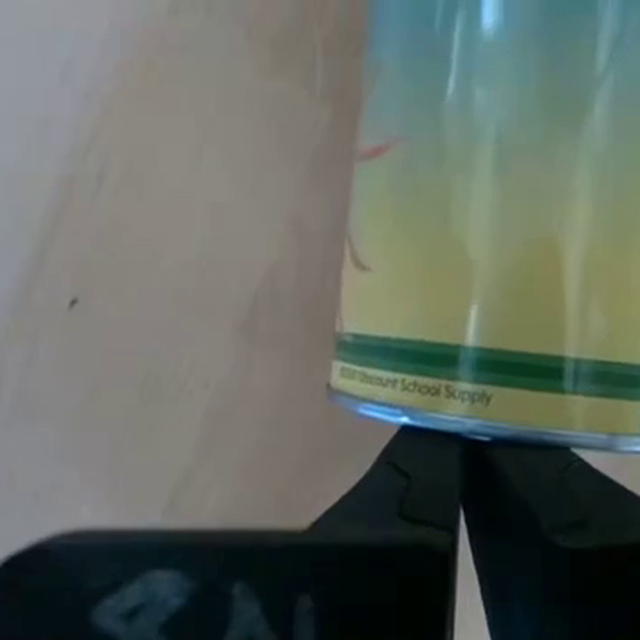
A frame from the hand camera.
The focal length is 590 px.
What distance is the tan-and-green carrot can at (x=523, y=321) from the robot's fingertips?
It's 3.3 cm.
